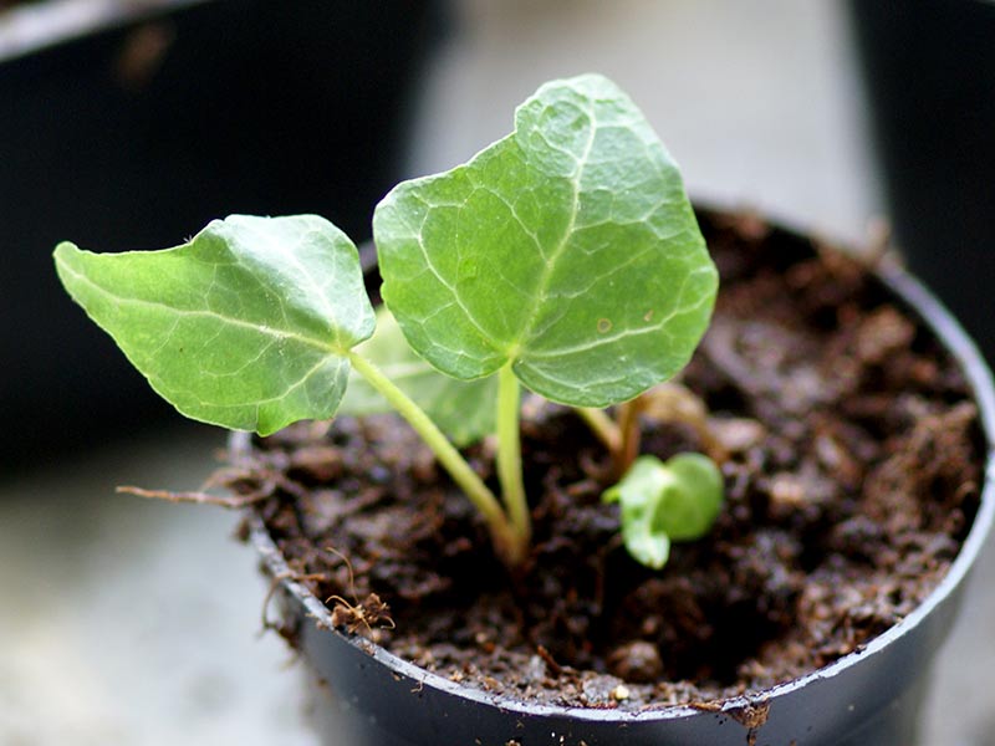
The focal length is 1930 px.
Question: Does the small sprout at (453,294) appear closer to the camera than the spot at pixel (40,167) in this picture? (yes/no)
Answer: Yes

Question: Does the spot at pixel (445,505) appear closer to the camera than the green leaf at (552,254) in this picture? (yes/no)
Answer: No

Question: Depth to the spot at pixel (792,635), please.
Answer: 0.223m

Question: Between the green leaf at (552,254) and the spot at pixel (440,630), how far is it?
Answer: 0.048m

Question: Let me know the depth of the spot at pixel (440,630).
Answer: 0.220m

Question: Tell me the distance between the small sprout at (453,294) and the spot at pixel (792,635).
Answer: 0.060m

